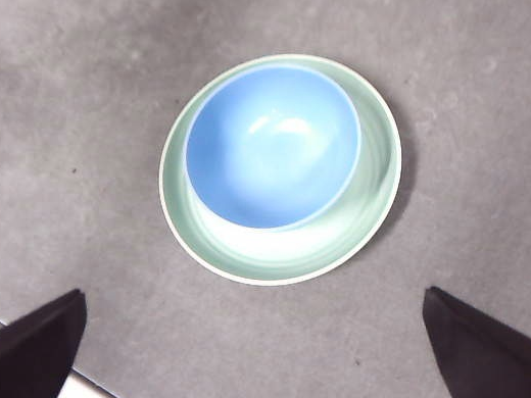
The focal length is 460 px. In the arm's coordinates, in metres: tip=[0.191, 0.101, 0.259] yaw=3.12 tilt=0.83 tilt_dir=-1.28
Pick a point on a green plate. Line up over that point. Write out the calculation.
Green plate: at (256, 256)
Going straight down, the gripper lands at: (357, 360)
Offset right in the picture ≈ -0.075 m
Offset up in the picture ≈ 0.078 m
Picture right, in the arm's axes = (cos(yaw), sin(yaw)) = (cos(3.12), sin(3.12)) = (-1.000, 0.022)
Picture up, in the arm's axes = (-sin(yaw), cos(yaw)) = (-0.022, -1.000)
Move = offset right × picture right + offset up × picture up = -0.075 × (-1.000, 0.022) + 0.078 × (-0.022, -1.000) = (0.073, -0.080) m
Goal = tip + move = (0.191, 0.101) + (0.073, -0.080) = (0.264, 0.021) m
Distance to move = √(0.073² + (-0.080)²) = 0.108 m
Lined up already (within 0.02 m)? 0.108 ≥ 0.02, so no
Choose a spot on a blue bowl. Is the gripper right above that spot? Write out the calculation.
Blue bowl: at (274, 146)
Going straight down, the gripper lands at: (357, 360)
Offset right in the picture ≈ -0.058 m
Offset up in the picture ≈ 0.176 m
Picture right, in the arm's axes = (cos(yaw), sin(yaw)) = (cos(3.12), sin(3.12)) = (-1.000, 0.022)
Picture up, in the arm's axes = (-sin(yaw), cos(yaw)) = (-0.022, -1.000)
Move = offset right × picture right + offset up × picture up = -0.058 × (-1.000, 0.022) + 0.176 × (-0.022, -1.000) = (0.054, -0.177) m
Goal = tip + move = (0.191, 0.101) + (0.054, -0.177) = (0.245, -0.076) m
Distance to move = √(0.054² + (-0.177)²) = 0.185 m
Lined up (within 0.02 m)? 0.185 ≥ 0.02, so no
